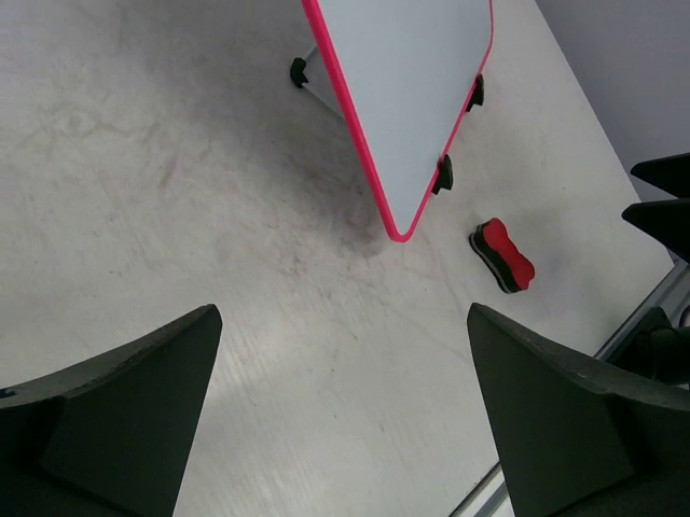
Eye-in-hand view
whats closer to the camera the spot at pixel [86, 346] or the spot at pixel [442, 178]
The spot at pixel [86, 346].
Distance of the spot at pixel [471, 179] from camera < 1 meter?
Yes.
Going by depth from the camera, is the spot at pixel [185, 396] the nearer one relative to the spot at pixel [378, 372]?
Yes.
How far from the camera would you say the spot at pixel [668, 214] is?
0.306 meters.
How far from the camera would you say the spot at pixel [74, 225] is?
0.229 meters.
